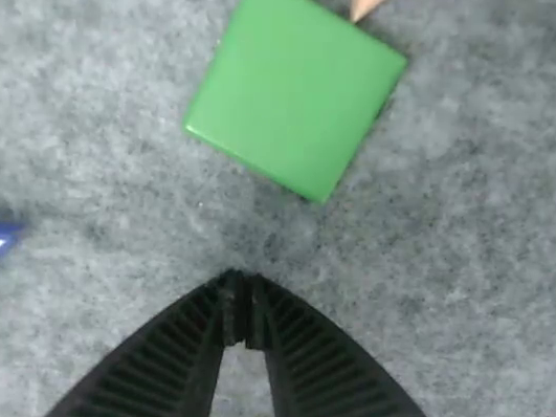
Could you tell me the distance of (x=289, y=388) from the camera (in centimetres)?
8.7

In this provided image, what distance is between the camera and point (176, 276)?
0.115 metres

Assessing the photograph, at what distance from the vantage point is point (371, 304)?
12.0 cm

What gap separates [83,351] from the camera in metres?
0.119

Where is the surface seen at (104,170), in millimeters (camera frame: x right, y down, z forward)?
(-39, -9, 107)

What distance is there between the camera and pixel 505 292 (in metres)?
0.121

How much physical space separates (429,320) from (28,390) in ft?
0.341

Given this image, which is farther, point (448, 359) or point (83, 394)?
point (448, 359)

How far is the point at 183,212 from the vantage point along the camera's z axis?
0.111 meters

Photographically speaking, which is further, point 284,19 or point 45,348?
point 45,348

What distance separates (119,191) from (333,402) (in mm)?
64

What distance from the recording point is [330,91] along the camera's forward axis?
0.316 feet

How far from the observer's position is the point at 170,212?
111 mm

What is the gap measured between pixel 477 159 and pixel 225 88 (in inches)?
2.38

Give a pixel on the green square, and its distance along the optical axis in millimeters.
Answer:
(296, 84), 96 millimeters

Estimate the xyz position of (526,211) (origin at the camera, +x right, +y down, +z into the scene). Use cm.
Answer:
(5.9, 0.1, 11.6)

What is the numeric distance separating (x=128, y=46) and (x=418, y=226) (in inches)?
3.04
